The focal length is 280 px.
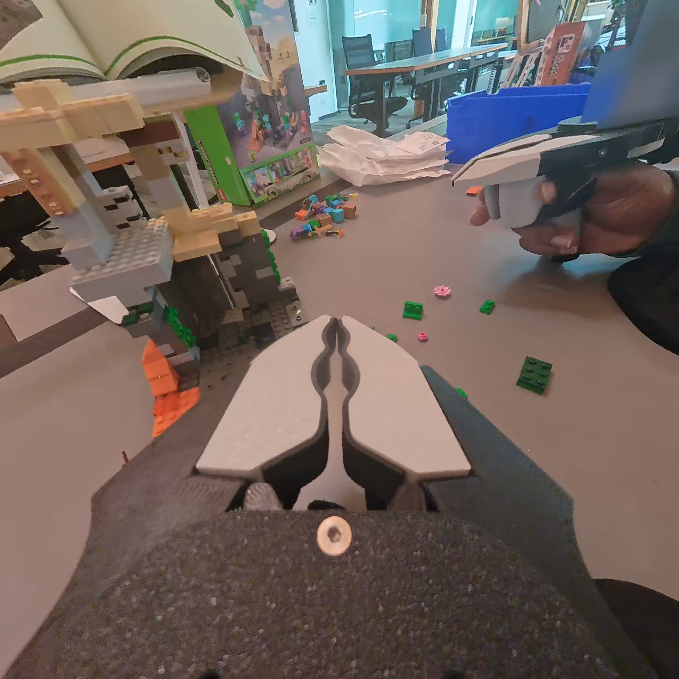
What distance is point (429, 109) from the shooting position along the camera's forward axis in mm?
3455

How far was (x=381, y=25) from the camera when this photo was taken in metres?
4.793

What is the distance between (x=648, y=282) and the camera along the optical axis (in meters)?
0.233

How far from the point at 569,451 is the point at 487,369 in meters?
0.066

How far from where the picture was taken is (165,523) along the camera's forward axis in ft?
0.176

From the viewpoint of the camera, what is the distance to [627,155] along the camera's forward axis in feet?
0.637

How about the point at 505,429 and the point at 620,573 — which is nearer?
the point at 620,573

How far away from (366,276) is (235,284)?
0.136 metres

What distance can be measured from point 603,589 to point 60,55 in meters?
0.457

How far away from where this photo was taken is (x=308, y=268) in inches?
13.18

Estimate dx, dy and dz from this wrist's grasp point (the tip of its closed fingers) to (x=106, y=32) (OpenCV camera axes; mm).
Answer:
(-189, -241, 89)

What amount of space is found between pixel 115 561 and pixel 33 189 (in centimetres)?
19.8

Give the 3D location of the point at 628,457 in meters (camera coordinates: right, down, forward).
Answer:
(0.160, 0.065, 0.158)

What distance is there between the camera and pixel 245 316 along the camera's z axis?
0.898 ft

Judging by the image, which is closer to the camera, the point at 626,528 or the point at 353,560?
the point at 353,560

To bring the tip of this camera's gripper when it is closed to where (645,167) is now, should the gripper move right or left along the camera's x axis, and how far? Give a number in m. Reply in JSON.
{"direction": "right", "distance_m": 0.233}

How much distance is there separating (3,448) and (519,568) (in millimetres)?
311

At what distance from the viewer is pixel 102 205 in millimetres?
193

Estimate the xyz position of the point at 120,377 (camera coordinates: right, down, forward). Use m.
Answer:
(-0.184, 0.032, 0.239)

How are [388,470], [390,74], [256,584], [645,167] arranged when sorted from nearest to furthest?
[256,584]
[388,470]
[645,167]
[390,74]

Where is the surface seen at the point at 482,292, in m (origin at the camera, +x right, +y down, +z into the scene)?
(0.136, -0.045, 0.272)

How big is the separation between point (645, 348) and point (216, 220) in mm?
326

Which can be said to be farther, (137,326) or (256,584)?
(137,326)

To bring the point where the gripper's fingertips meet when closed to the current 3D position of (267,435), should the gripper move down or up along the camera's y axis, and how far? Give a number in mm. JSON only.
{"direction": "down", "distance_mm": 33}

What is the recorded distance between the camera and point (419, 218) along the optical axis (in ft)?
1.320

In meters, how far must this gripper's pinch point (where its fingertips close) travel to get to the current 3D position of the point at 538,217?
0.206

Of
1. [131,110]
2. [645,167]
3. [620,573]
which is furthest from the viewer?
[645,167]
